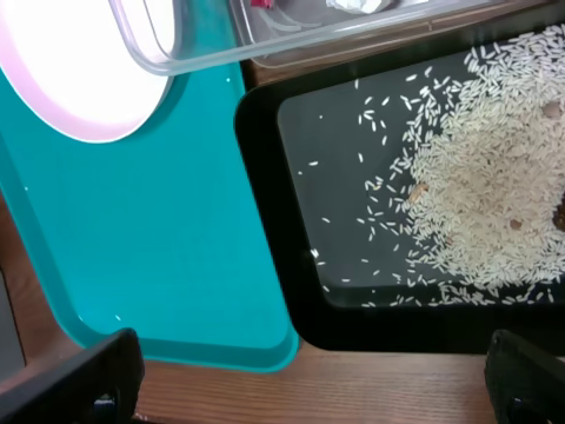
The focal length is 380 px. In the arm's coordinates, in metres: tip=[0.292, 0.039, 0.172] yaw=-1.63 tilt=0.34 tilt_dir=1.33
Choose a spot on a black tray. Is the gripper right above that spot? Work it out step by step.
Black tray: at (296, 124)
Where the gripper would land: (401, 172)
Gap right in the image ≈ -0.075 m
Gap up in the image ≈ 0.027 m
Image right, in the arm's axes = (cos(yaw), sin(yaw)) = (cos(-1.63), sin(-1.63)) = (-0.059, -0.998)
Image up, in the arm's axes = (-sin(yaw), cos(yaw)) = (0.998, -0.059)
Move = gap right · image right + gap up · image up = -0.075 · (-0.059, -0.998) + 0.027 · (0.998, -0.059) = (0.031, 0.073) m
Goal = tip + move = (0.292, 0.039) + (0.031, 0.073) = (0.323, 0.112) m
Length of the move = √(0.031² + 0.073²) = 0.079 m
Lined up (within 0.02 m)? 0.079 ≥ 0.02, so no
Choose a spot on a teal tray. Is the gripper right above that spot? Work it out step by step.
Teal tray: at (133, 210)
Where the gripper would land: (401, 172)
Gap right in the image ≈ -0.238 m
Gap up in the image ≈ -0.061 m
Image right, in the arm's axes = (cos(yaw), sin(yaw)) = (cos(-1.63), sin(-1.63)) = (-0.059, -0.998)
Image up, in the arm's axes = (-sin(yaw), cos(yaw)) = (0.998, -0.059)
Move = gap right · image right + gap up · image up = -0.238 · (-0.059, -0.998) + (-0.061) · (0.998, -0.059) = (-0.047, 0.241) m
Goal = tip + move = (0.292, 0.039) + (-0.047, 0.241) = (0.245, 0.280) m
Length of the move = √((-0.047)² + 0.241²) = 0.246 m
Lined up (within 0.02 m)? 0.246 ≥ 0.02, so no
